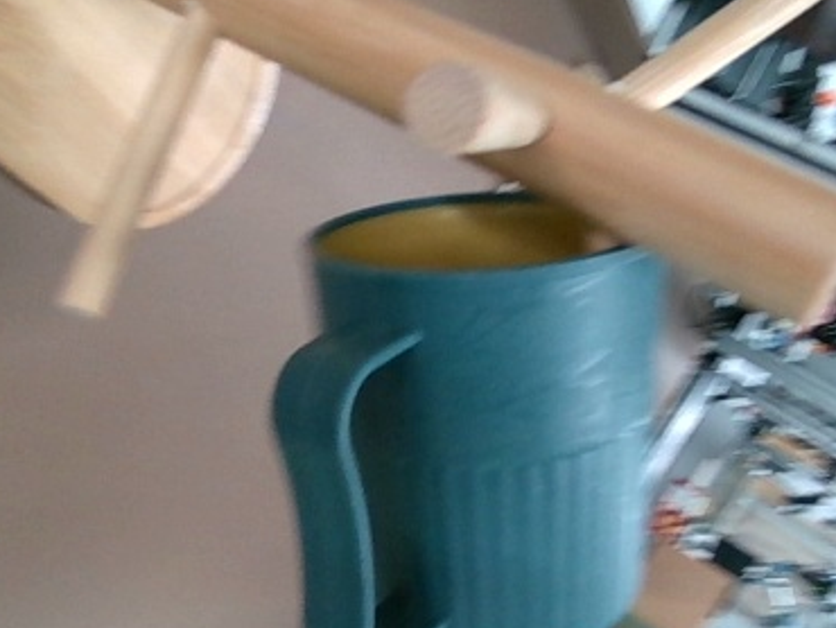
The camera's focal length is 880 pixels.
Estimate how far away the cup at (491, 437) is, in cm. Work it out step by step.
Real size ≈ 8.2 cm
Edge pixels: (274, 423), (646, 448)
Apparent size = √((646 − 274)² + (448 − 423)²) = 373 px
Depth = focal length × real size ÷ apparent size = 880 × 8.2 ÷ 373 = 19.3 cm
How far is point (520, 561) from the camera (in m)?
0.188
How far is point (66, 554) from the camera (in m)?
0.514
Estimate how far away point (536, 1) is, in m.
0.592
